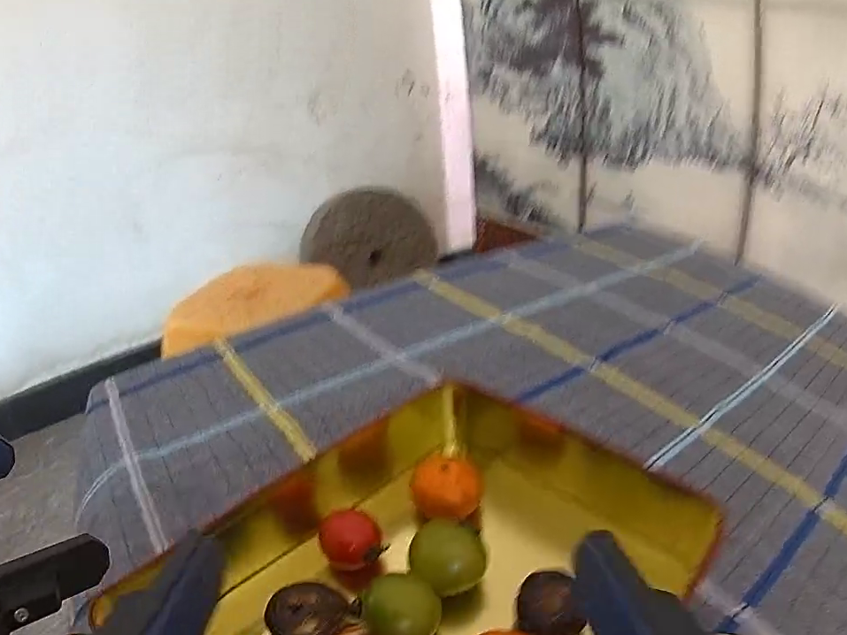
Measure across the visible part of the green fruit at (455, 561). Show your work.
Physical size ≈ 3.7 cm
Opposite edges: (417, 530), (480, 581)
Apparent size = √((480 - 417)² + (581 - 530)²) = 81 px
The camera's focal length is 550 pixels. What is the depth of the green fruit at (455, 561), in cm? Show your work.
Distance from the camera = focal length × physical size / apparent size = 550 × 3.7 / 81 = 25.1 cm
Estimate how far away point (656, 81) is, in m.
1.012
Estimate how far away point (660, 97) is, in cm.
102.7
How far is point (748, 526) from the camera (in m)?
0.257
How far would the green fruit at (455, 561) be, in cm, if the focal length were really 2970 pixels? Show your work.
Distance from the camera = focal length × physical size / apparent size = 2970 × 3.7 / 81 = 135.7 cm
